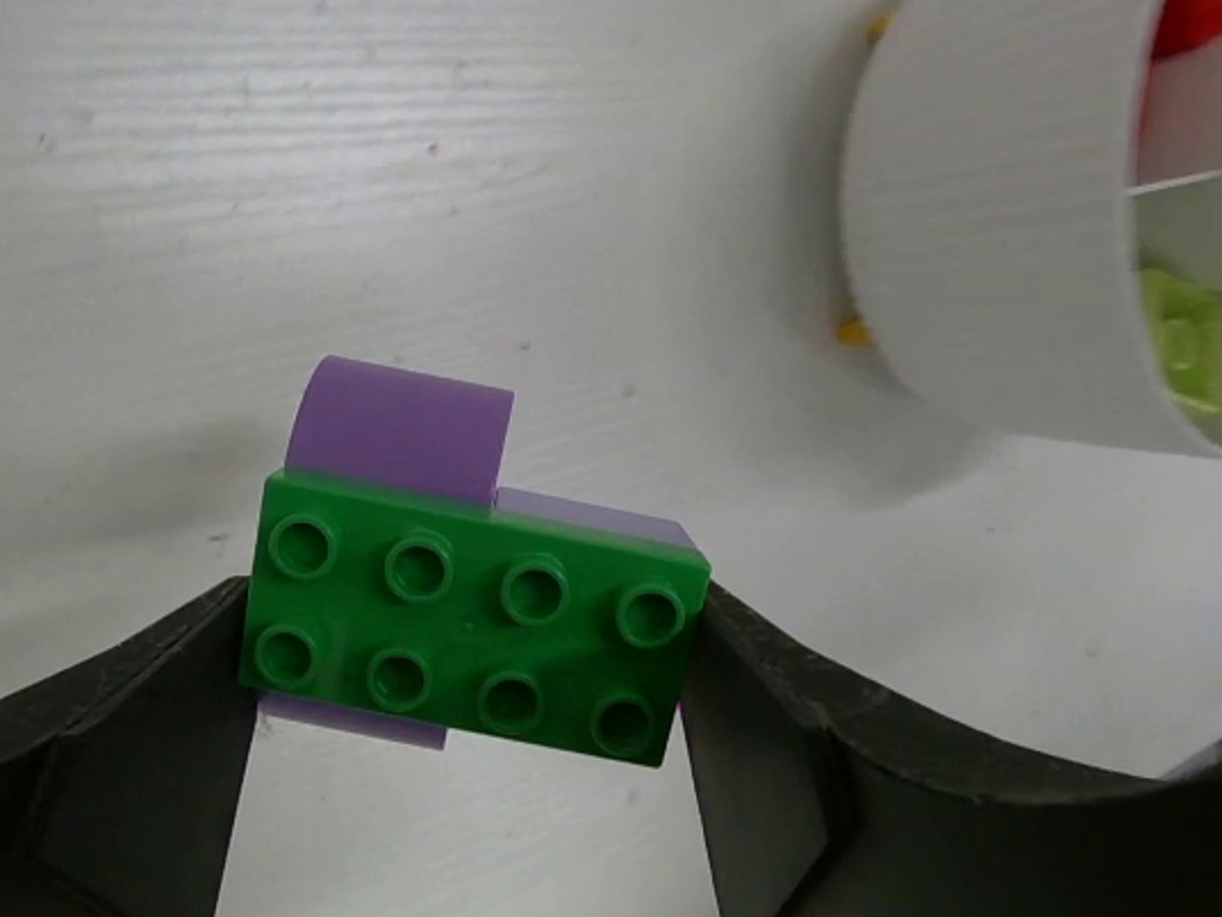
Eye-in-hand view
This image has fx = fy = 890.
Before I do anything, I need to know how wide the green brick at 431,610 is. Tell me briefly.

Roughly 32 millimeters.

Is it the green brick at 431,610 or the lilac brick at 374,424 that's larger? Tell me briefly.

The green brick is larger.

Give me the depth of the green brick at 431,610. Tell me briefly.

About 127 millimeters from the camera.

